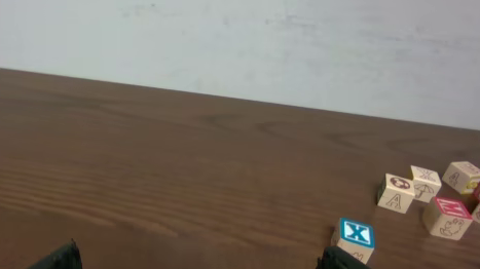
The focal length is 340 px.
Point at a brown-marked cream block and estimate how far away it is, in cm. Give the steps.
Position in the image: (396, 194)
Edges: (391, 208), (401, 178)
Apparent span = sqrt((401 - 391)^2 + (208 - 178)^2) = 32 px
Physical span: about 3.6 cm
Distance from the camera = focal length * physical span / apparent span = 340 * 3.6 / 32 = 38.2 cm
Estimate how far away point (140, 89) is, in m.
0.611
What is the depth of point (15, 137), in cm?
44.4
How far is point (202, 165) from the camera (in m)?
0.424
